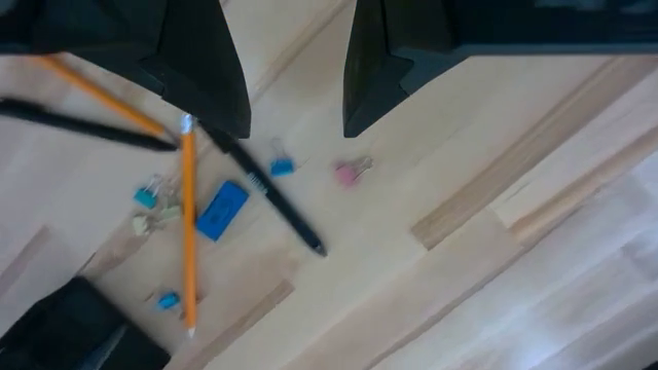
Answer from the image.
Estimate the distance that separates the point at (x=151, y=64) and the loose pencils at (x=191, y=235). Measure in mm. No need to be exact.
216
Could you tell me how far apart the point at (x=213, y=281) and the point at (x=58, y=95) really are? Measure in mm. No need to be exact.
179
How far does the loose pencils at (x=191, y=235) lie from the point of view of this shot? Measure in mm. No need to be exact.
254
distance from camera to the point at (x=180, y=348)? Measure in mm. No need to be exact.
284
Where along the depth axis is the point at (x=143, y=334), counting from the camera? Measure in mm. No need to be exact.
278
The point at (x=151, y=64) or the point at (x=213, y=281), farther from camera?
point at (x=213, y=281)
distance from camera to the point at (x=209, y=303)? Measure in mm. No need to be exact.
271
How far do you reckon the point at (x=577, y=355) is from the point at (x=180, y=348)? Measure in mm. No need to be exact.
325
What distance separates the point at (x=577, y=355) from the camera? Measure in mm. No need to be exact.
259
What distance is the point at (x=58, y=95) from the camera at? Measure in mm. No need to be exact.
239
